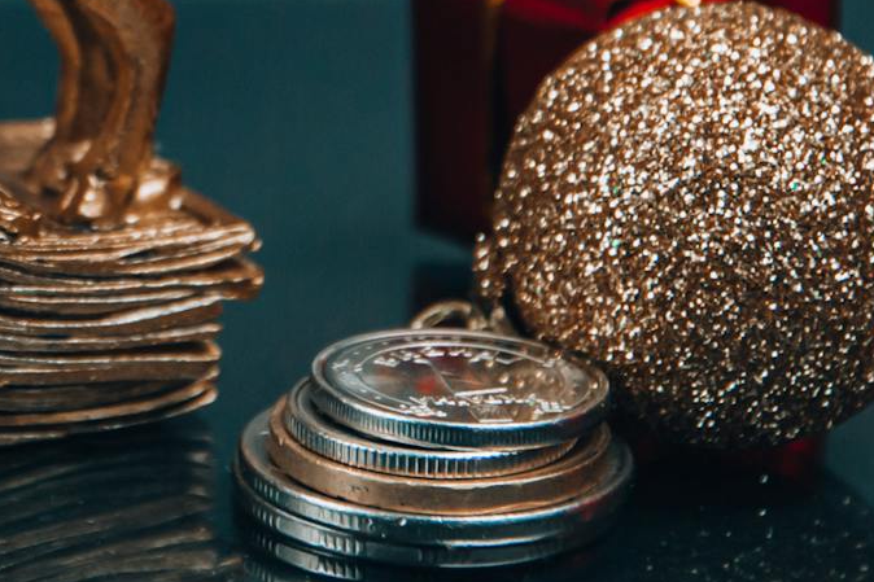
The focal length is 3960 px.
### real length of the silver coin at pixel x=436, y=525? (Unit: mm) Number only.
24

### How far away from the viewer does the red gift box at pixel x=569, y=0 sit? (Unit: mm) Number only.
320

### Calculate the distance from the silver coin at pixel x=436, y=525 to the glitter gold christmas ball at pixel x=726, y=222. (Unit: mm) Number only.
29

